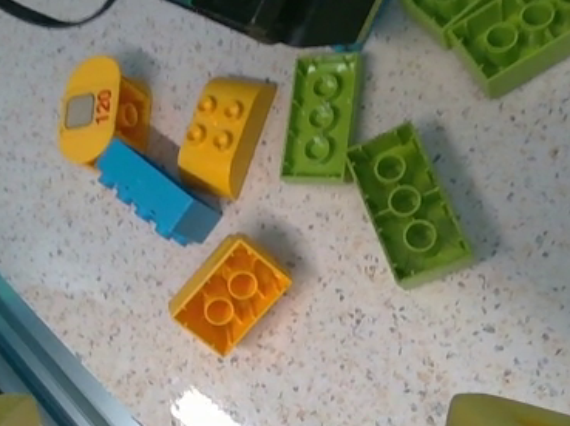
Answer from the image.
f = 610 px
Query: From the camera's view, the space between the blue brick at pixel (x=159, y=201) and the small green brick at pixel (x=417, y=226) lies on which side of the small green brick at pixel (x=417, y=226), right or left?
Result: left
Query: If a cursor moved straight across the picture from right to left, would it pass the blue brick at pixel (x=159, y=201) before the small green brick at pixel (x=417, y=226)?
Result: no
